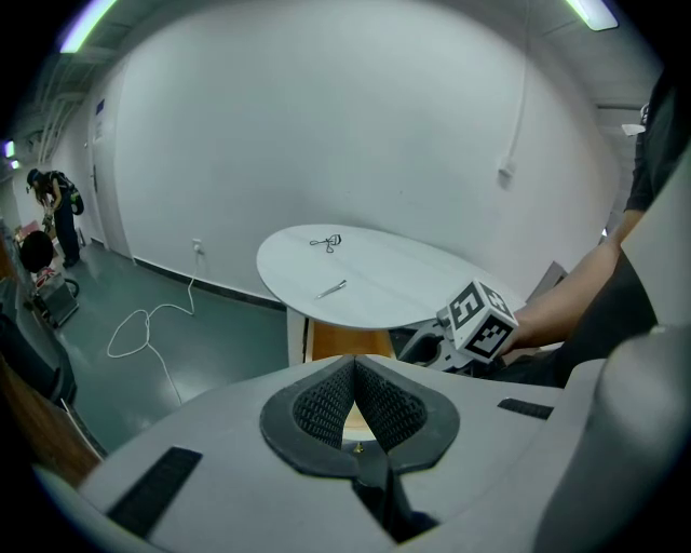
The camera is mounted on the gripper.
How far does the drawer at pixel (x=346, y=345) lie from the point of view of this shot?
51.2 centimeters

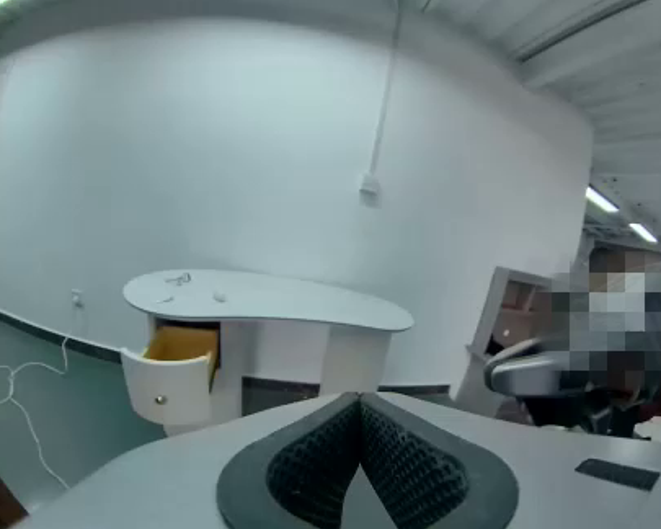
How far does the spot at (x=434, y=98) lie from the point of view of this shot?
126.9 centimeters

